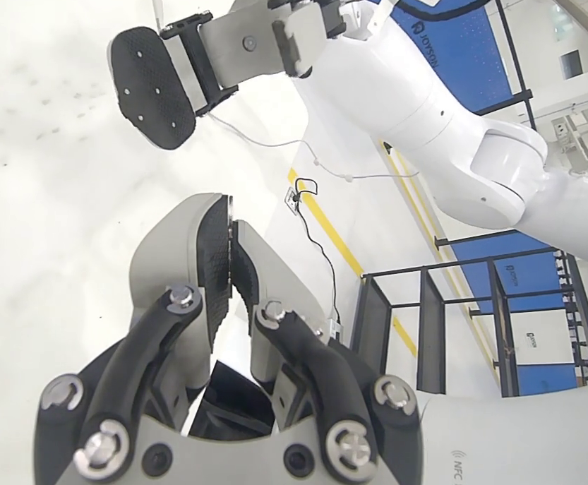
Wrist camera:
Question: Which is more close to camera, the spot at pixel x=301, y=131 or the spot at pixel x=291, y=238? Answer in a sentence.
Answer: The closer one is the spot at pixel x=301, y=131.

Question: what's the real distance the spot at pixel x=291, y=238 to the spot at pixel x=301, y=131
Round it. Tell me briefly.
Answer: About 1.23 m, straight-line.

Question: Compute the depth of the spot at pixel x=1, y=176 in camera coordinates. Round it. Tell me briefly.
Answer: Maybe 0.21 m.

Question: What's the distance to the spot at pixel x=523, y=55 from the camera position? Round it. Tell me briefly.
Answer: Around 5.47 m.

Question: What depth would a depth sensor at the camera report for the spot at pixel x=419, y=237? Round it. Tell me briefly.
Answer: Maybe 4.26 m.

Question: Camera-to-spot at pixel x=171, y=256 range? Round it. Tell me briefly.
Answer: 0.09 m from the camera.

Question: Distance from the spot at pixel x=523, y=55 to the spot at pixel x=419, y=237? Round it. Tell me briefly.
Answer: 3.68 m or so.

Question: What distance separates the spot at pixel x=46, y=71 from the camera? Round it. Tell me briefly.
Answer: 0.24 m.

